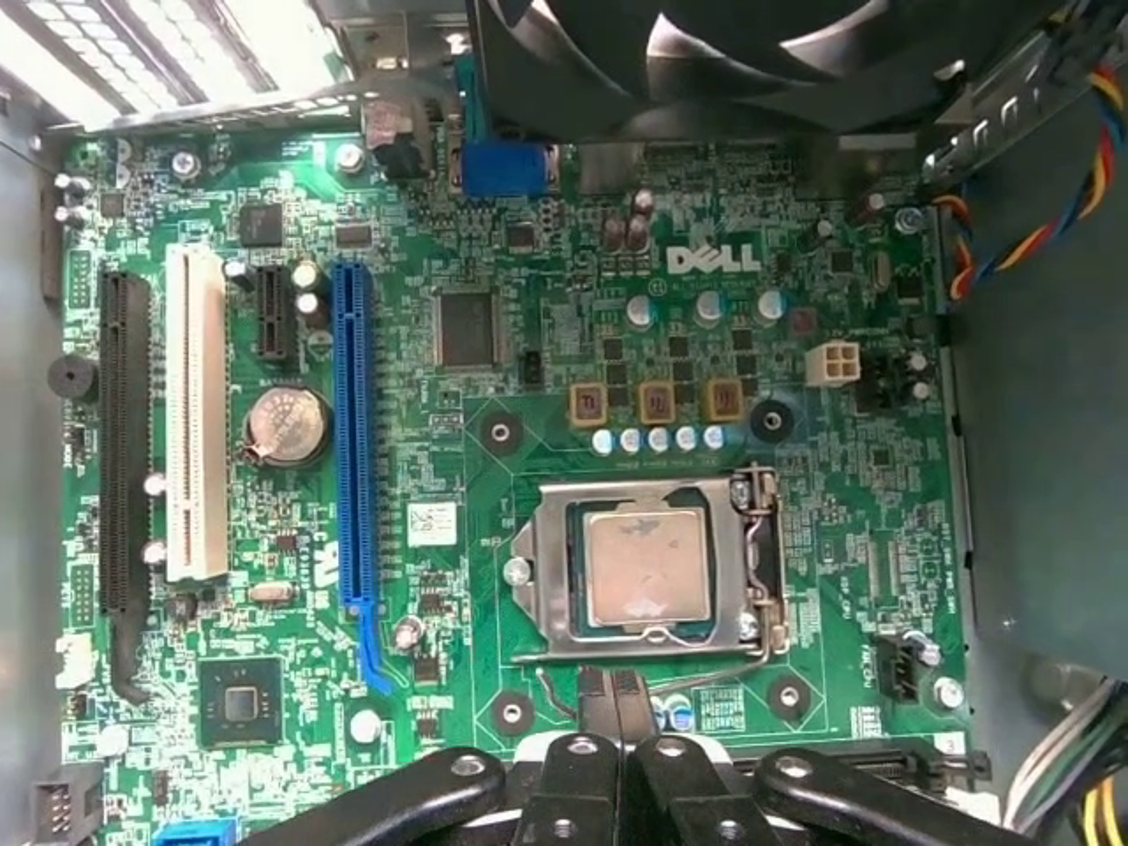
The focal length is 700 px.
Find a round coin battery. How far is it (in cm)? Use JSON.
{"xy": [284, 425], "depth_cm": 18.4}
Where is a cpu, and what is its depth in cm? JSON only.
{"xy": [647, 568], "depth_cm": 18.3}
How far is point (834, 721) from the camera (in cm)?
18.9
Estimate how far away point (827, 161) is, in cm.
18.1
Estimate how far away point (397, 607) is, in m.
0.188
